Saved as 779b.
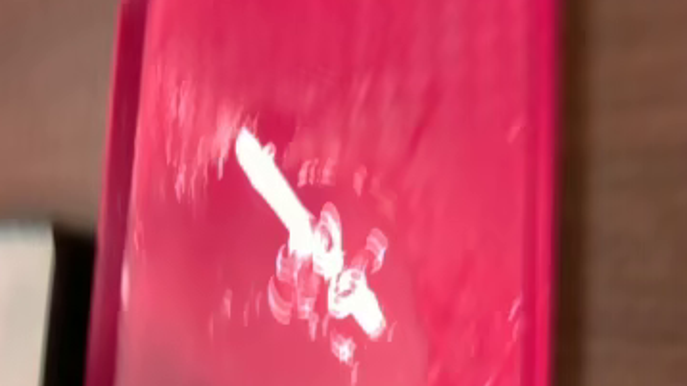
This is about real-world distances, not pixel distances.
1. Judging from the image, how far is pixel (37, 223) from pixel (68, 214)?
It comes to 4 cm.
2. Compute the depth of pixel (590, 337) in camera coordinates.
Estimated at 27 cm.
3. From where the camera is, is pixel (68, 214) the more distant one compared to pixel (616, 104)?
yes
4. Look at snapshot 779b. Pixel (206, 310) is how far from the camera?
The depth is 38 cm.
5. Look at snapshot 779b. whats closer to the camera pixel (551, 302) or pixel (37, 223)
The nearer one is pixel (551, 302).
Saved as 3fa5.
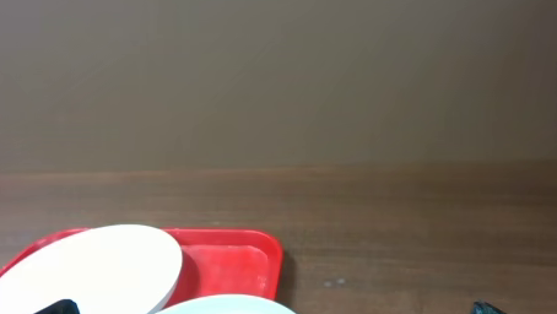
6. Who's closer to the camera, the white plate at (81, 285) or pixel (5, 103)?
I'd say the white plate at (81, 285).
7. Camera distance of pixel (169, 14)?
Looks like 56 cm.
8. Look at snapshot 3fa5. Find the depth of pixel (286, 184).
Roughly 57 cm.
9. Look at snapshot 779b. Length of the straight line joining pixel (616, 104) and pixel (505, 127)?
Close to 5 cm.
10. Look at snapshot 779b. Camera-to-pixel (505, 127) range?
31 cm or so.
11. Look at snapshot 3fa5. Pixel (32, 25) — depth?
Maybe 59 cm.
